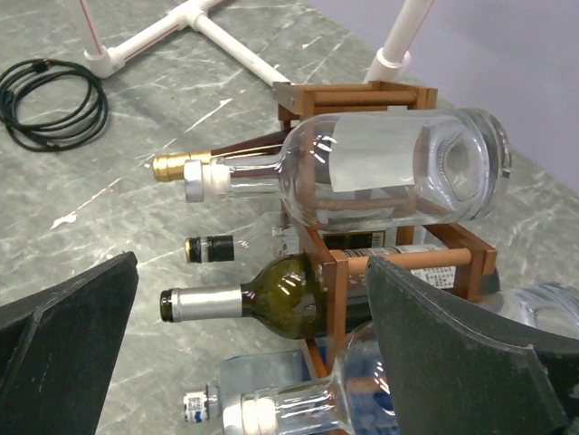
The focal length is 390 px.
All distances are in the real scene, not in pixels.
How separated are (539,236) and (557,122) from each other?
16.8 cm

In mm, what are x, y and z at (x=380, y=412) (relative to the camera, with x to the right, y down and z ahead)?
(55, 119, 243)

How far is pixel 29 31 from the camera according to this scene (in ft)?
2.081

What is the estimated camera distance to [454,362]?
3.17 inches

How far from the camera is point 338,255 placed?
28.7 cm

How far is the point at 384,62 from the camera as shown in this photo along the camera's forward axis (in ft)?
1.495

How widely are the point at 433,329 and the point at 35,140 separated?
617 millimetres

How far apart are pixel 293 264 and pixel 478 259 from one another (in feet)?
0.468

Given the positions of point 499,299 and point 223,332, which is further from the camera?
point 223,332

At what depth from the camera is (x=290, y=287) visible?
1.091ft

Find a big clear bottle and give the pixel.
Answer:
(381, 172)

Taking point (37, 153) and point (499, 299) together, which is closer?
point (499, 299)

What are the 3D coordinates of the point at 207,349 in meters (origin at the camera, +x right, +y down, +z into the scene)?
(-0.098, 0.156, 0.460)

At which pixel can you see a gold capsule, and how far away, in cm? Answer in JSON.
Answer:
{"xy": [172, 167], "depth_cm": 40.4}

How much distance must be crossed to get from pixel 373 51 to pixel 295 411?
0.643 metres

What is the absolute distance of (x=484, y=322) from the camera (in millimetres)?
86

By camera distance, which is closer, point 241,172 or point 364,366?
point 364,366

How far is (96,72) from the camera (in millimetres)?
590

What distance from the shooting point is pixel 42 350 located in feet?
0.280

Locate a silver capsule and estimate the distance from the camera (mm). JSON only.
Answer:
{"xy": [235, 304], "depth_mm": 328}
